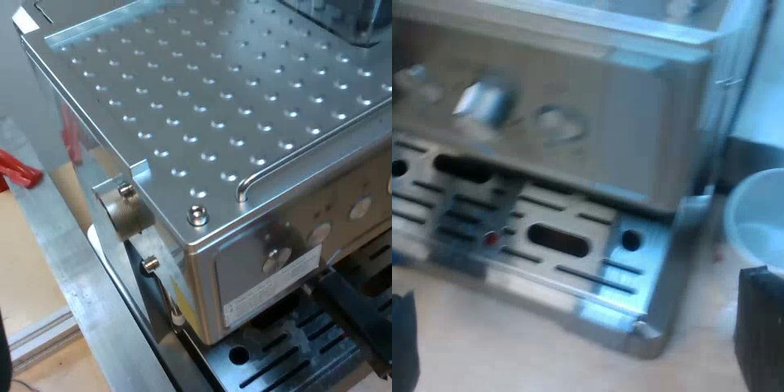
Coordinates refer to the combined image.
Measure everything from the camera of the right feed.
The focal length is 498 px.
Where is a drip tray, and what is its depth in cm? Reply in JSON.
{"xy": [564, 245], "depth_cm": 40.8}
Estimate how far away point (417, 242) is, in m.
0.42
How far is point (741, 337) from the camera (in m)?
0.10
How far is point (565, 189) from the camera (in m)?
0.43
